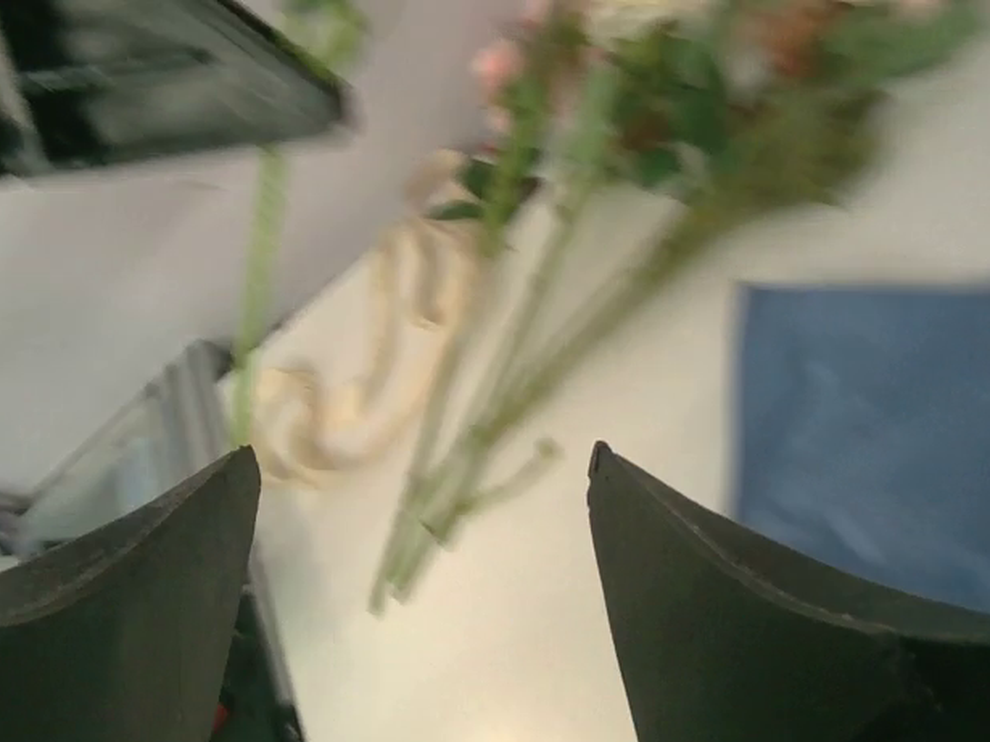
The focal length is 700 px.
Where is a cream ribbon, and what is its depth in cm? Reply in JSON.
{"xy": [311, 411], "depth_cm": 54.9}
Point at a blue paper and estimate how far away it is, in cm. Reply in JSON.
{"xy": [923, 395], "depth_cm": 31.8}
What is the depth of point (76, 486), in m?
0.695
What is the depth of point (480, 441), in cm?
45.1
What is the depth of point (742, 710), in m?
0.079
